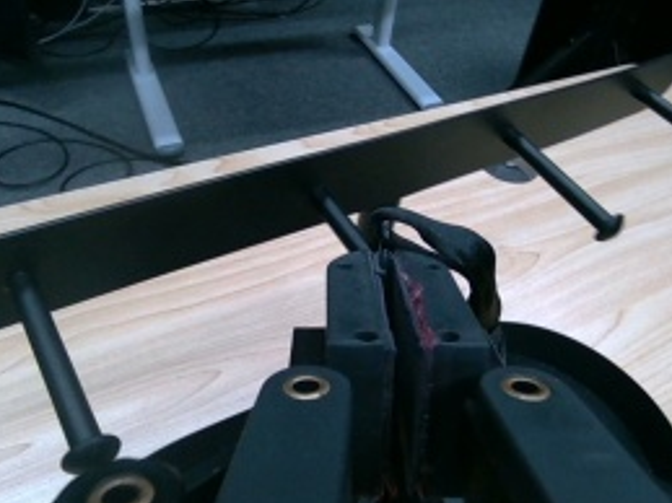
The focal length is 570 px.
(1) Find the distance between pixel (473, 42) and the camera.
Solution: 1903mm.
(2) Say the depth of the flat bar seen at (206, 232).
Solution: 123mm.
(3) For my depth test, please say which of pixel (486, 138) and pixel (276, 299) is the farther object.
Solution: Pixel (276, 299).
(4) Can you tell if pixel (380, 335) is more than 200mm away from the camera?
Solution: No.
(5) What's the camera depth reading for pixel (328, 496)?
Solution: 54mm.
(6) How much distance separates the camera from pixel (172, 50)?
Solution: 1690mm.
